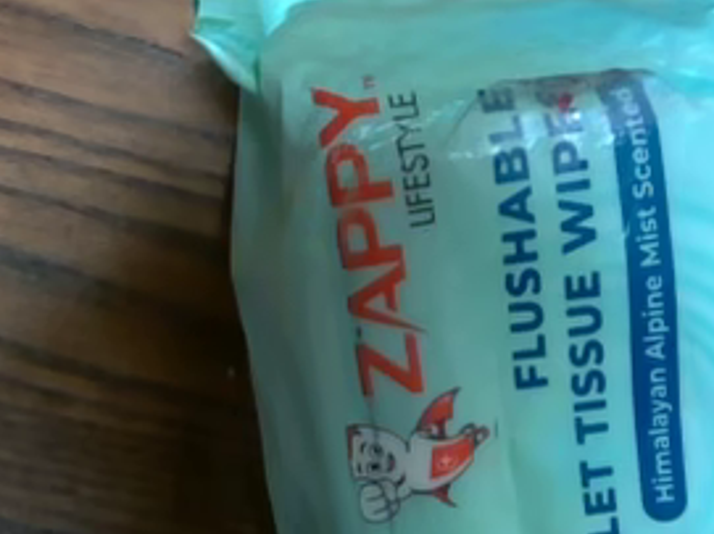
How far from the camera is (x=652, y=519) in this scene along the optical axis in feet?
0.306

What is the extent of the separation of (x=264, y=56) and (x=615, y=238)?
0.043m

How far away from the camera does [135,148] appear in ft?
0.363

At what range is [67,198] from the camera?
0.359ft

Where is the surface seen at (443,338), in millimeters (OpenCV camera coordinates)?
(9, 7, 90)

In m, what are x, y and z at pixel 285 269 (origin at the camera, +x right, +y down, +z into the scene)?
(-0.008, 0.000, 0.093)

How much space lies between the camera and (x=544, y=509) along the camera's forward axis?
0.300 feet

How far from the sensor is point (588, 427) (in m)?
0.092

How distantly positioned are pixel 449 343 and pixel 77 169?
54mm

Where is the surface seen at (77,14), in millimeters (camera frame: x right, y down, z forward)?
(-36, -33, 110)

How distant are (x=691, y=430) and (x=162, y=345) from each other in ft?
0.212

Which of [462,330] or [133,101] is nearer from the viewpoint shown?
[462,330]

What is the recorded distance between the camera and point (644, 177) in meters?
0.090

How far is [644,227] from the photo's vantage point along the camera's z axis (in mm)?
90

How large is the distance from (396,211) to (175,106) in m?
0.039

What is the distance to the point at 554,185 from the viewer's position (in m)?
0.089

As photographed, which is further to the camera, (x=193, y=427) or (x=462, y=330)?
(x=193, y=427)

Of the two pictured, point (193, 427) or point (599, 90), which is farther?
point (193, 427)

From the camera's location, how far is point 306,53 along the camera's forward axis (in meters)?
0.096

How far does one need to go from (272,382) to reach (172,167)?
33 mm

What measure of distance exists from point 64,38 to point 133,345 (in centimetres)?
4.1
